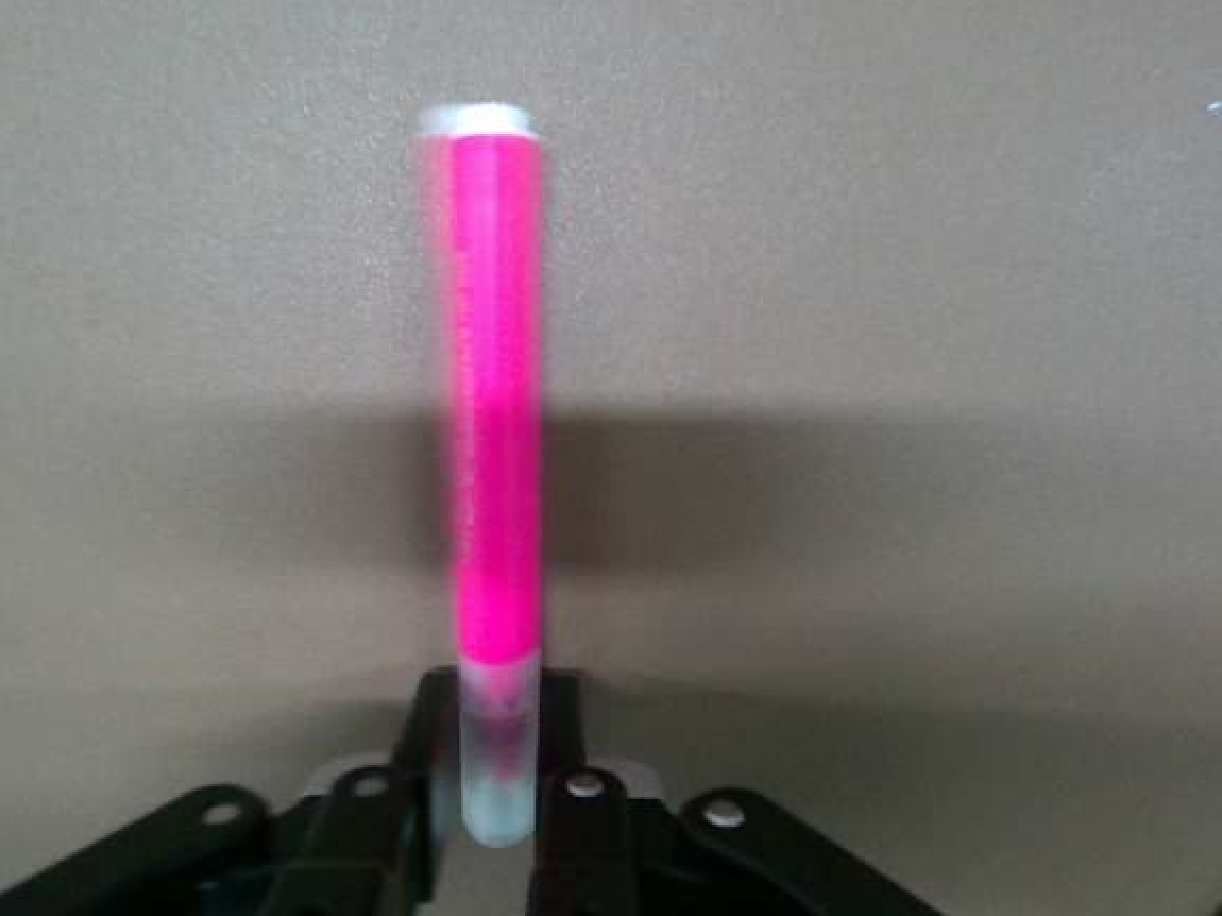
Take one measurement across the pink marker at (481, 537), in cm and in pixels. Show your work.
True size ≈ 13.8 cm
Edges: (481, 105), (481, 840)
Size in the image = 840 - 105 = 735 px
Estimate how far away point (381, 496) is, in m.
0.157
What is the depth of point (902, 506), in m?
0.157
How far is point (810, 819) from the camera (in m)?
0.166
